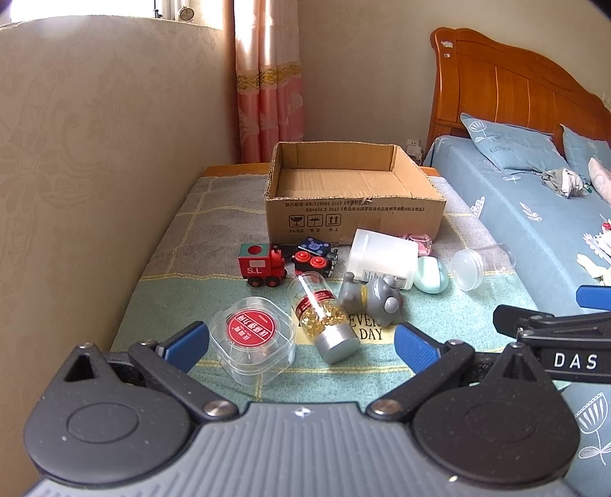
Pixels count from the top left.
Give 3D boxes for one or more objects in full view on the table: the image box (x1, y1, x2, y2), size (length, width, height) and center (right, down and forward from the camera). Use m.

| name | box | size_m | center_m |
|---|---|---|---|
| clear plastic container | [209, 296, 295, 386] | [0.077, 0.068, 0.043] | [-0.050, 0.089, 0.262] |
| clear glitter bottle | [288, 272, 360, 364] | [0.096, 0.040, 0.042] | [0.014, 0.073, 0.282] |
| red toy train | [238, 244, 287, 287] | [0.051, 0.026, 0.046] | [-0.050, 0.022, 0.337] |
| light blue oval case | [414, 256, 449, 294] | [0.048, 0.044, 0.023] | [0.161, 0.036, 0.340] |

